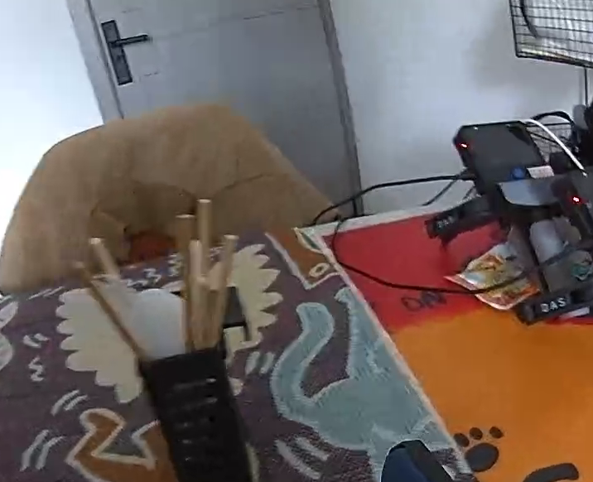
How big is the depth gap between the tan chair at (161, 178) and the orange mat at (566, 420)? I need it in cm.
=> 46.9 cm.
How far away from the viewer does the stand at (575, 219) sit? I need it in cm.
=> 35.9 cm.
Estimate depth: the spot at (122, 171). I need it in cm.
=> 79.8 cm.
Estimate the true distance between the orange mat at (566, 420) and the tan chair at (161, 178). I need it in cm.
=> 67.2 cm.
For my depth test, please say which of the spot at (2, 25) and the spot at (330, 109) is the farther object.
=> The spot at (330, 109).
